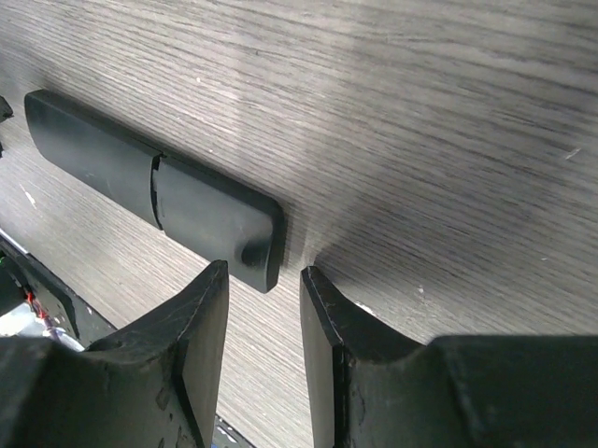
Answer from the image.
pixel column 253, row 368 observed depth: 0.219 meters
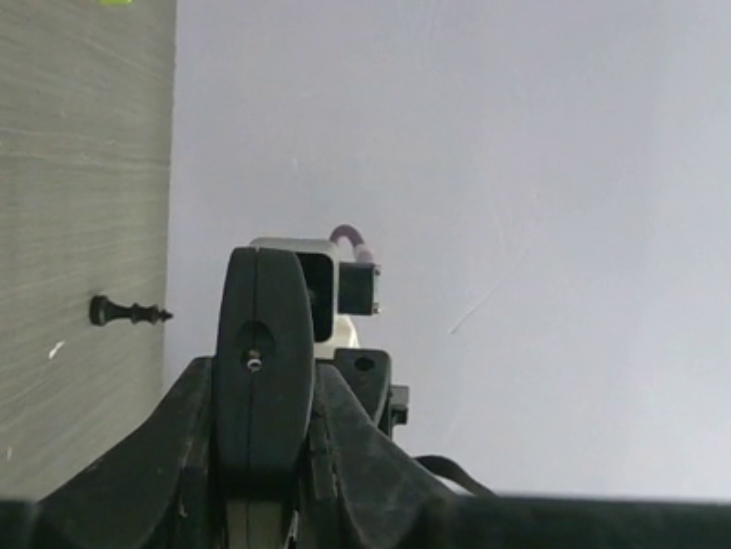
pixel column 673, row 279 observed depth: 0.851 meters
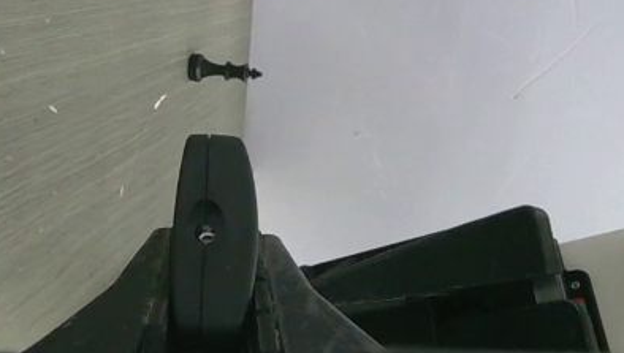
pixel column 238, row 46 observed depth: 0.754 meters
